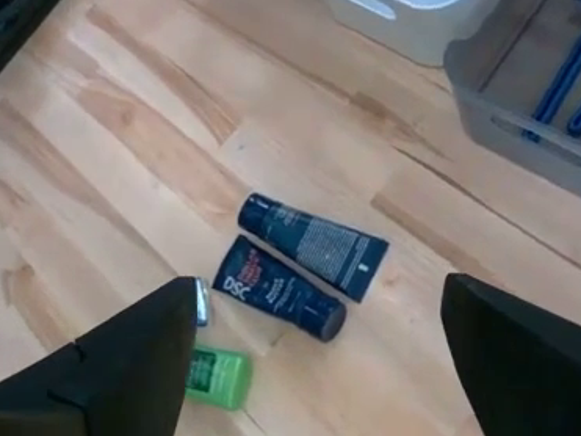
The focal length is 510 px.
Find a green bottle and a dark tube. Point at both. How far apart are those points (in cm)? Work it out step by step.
Green bottle: at (220, 370), depth ≈ 33.7 cm
Dark tube: at (332, 250), depth ≈ 35.0 cm
Difference in the image plane ≈ 10.9 cm
Depth difference = 35.0 − 33.7 = 1.3 cm
Distance = √(difference in the image plane² + depth difference²) = √(10.9² + 1.3²) = 11.0 cm
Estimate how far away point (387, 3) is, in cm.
32.5
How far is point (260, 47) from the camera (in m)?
0.436
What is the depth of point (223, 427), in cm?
35.2
